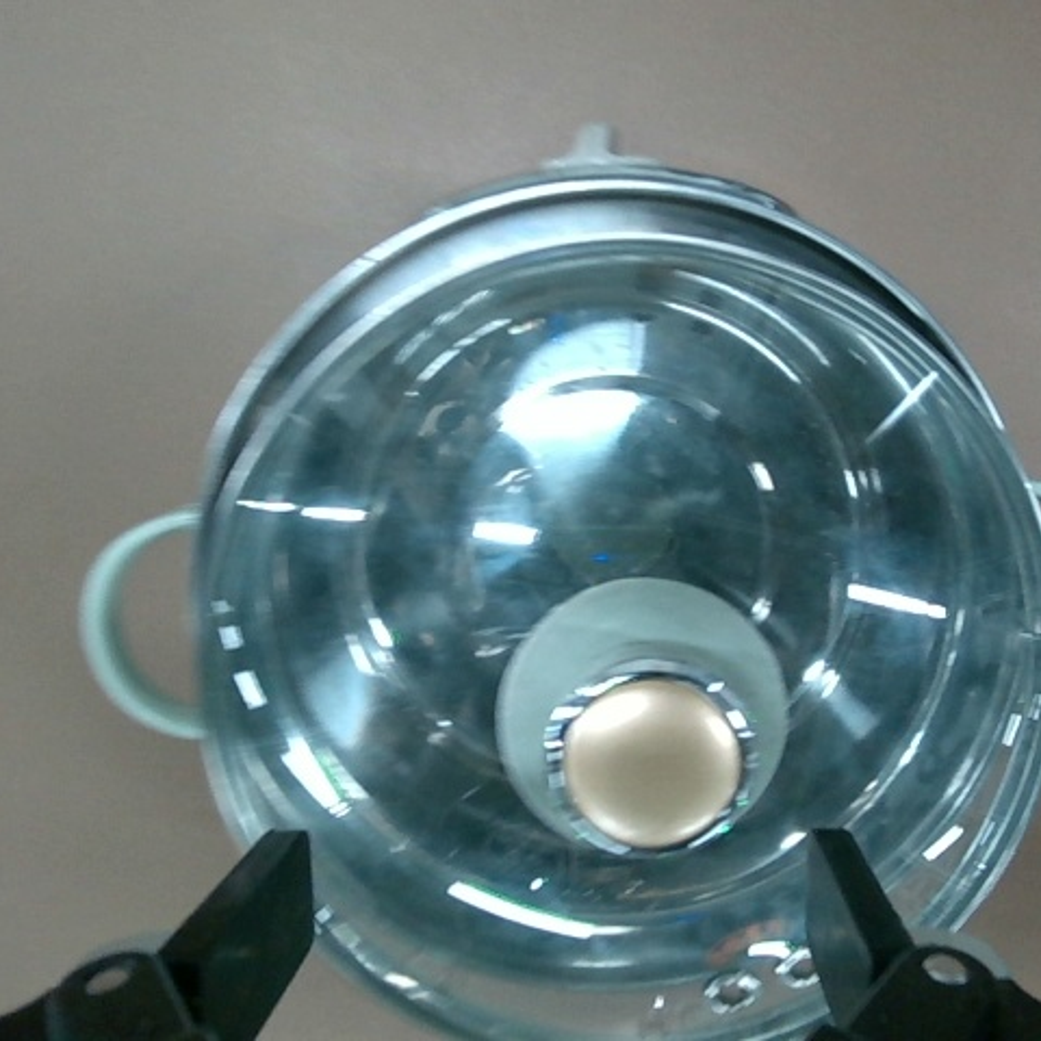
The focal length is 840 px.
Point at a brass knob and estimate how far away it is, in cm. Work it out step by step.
Location: (653, 762)
Edges: (588, 820), (717, 705)
Span in the image = √((717 − 588)² + (820 − 705)²) = 173 px
Actual span ≈ 3.7 cm
Depth = focal length × actual span ÷ span in the image = 840 × 3.7 ÷ 173 = 18.0 cm
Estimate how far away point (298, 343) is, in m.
0.220
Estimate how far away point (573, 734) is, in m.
0.176
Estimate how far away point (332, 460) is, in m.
0.237
